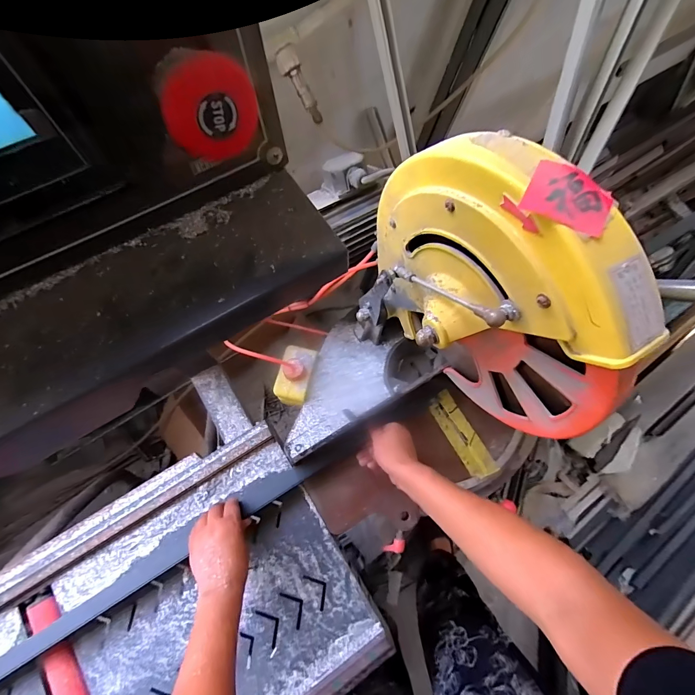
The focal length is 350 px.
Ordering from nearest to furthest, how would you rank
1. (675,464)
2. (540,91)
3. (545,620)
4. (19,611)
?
(545,620) < (19,611) < (540,91) < (675,464)

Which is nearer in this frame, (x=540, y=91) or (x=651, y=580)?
(x=540, y=91)

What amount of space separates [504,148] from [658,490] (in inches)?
59.17

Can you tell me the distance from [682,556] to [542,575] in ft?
4.384

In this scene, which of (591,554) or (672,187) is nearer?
(672,187)

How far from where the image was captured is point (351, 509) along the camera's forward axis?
0.593m

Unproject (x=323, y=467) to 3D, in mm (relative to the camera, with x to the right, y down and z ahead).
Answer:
(-42, 207, 605)

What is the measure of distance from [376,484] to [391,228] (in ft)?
1.399

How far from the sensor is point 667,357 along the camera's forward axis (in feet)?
4.589

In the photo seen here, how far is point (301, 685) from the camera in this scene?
1.691 feet

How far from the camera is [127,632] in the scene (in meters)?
0.535

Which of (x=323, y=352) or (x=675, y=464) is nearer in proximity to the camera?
(x=323, y=352)

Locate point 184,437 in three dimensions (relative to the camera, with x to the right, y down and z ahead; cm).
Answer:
(-51.8, 28.7, 111.4)

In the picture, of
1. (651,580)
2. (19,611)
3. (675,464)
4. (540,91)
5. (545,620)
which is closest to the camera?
(545,620)

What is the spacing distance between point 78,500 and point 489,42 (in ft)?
4.461

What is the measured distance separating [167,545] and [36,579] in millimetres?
189

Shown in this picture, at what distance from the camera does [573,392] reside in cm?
30.6

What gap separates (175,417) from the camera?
110.0 cm

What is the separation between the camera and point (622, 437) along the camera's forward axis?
1.275 metres

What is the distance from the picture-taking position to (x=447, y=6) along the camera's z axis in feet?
2.111

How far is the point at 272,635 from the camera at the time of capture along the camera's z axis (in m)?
0.538

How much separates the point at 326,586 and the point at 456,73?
3.254 ft

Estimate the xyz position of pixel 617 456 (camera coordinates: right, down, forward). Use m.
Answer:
(0.967, 0.390, 1.254)
